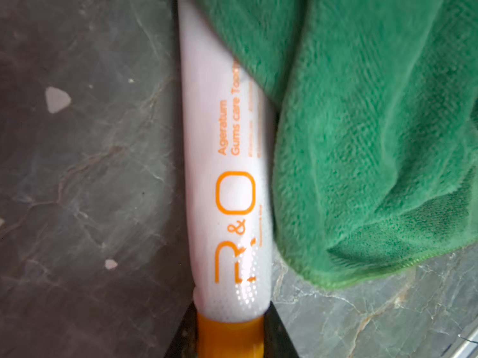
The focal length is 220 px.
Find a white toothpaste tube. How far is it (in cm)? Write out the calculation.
Position in the image: (228, 121)
Edge pixels: (186, 189), (268, 186)
Size in pixels = sqrt((268 - 186)^2 + (189 - 186)^2) = 82 px
Physical size: about 3.1 cm
Depth = focal length * physical size / size in pixels = 220 * 3.1 / 82 = 8.3 cm
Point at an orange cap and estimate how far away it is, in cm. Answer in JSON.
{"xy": [230, 344], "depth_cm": 7.9}
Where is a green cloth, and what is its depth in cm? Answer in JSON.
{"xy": [405, 165], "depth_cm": 9.8}
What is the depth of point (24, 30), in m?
0.077
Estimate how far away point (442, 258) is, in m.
0.135
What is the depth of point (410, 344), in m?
0.134
